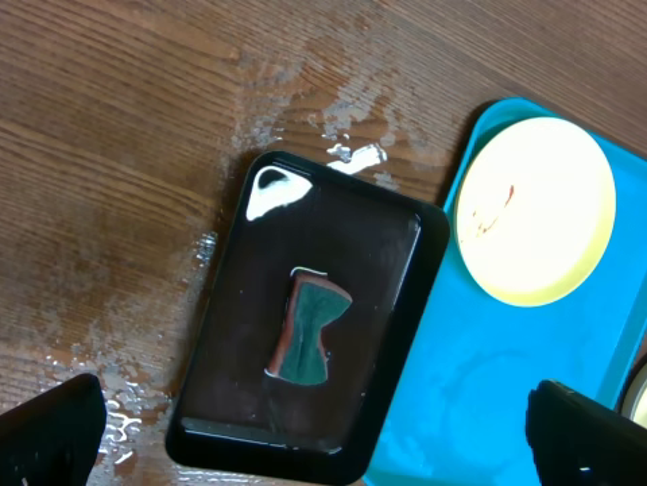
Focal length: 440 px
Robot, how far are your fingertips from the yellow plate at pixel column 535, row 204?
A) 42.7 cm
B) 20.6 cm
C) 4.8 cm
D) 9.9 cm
A) 42.7 cm
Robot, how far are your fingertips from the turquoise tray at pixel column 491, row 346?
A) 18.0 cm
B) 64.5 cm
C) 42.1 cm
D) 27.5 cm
C) 42.1 cm
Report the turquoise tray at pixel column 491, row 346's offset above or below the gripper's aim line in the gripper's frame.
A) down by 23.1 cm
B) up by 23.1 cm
A) down by 23.1 cm
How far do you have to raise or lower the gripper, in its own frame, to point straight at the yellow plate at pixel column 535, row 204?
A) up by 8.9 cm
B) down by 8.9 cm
B) down by 8.9 cm
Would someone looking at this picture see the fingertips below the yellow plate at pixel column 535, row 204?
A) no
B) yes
B) yes
